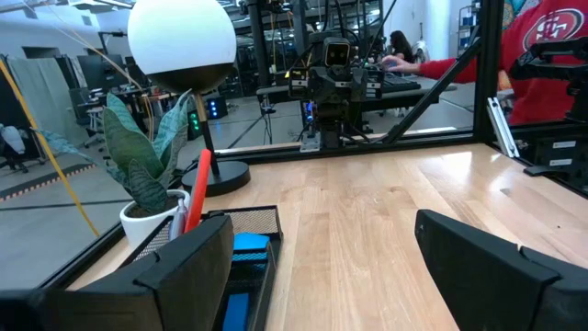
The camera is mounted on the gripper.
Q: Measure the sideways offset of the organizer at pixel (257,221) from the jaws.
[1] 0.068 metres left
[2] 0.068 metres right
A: 1
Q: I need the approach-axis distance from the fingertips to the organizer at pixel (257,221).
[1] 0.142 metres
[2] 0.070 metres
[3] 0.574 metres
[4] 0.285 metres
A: 4
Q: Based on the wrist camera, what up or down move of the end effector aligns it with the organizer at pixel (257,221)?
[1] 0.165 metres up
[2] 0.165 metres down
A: 2
